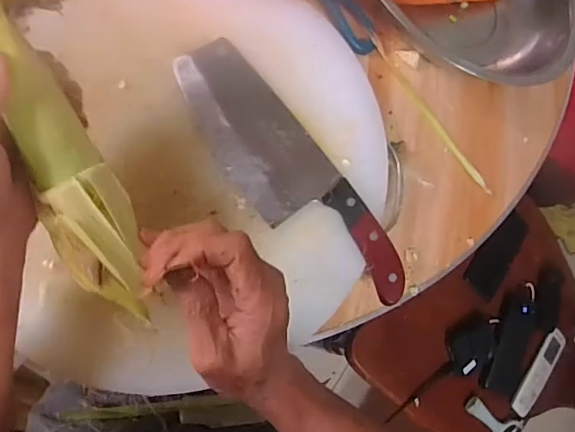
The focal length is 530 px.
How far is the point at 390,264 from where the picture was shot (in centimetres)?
44.7

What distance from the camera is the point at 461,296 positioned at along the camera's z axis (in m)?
0.843

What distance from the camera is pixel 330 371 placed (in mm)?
1189

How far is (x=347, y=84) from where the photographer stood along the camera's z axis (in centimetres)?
49.9

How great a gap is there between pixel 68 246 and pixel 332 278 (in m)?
0.223

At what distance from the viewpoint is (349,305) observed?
1.588 ft

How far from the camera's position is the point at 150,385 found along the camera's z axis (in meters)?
0.403

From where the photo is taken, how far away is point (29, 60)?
1.039ft

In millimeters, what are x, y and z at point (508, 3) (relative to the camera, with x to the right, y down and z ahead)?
(306, -236, 600)

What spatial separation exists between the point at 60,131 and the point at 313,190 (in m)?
0.221

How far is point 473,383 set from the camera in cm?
82.6

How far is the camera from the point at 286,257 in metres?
0.448

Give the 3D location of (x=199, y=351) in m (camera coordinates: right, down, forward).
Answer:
(-0.049, 0.083, 0.318)

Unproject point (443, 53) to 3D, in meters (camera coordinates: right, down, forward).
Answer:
(0.187, -0.165, 0.564)
